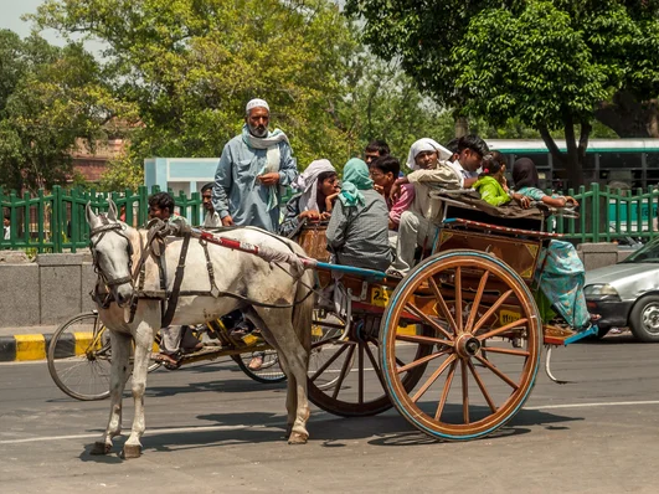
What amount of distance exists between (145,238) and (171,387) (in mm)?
3850

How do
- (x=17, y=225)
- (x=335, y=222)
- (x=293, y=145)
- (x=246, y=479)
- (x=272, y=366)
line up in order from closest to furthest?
(x=246, y=479) → (x=335, y=222) → (x=272, y=366) → (x=17, y=225) → (x=293, y=145)

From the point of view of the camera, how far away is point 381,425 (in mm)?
8844

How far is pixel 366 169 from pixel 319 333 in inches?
90.1

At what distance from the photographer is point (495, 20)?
29.0 m

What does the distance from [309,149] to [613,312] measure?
31.0 m

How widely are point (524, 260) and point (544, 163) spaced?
26788 millimetres

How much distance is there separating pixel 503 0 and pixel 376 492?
25294mm

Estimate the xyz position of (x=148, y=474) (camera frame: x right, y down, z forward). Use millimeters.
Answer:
(-1070, 1345, 6988)

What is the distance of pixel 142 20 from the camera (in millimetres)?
46371

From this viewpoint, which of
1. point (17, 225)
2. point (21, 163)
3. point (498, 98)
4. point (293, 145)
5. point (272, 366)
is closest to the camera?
point (272, 366)

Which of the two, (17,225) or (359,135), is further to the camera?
(359,135)

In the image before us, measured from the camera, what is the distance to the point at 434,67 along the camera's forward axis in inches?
1225

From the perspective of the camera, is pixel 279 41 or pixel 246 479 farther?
pixel 279 41

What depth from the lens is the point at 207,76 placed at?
42841 mm

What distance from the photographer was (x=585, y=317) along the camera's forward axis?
867 cm

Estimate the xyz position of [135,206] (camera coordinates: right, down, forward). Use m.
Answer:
(-2.82, -0.59, 17.23)

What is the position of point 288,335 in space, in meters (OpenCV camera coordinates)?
(-0.28, 0.61, 8.14)

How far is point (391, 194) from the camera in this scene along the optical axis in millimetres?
8922

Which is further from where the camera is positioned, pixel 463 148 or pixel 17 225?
pixel 17 225

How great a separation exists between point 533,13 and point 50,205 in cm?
1571

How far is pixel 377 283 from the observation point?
825 centimetres

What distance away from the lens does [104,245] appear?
7363 mm
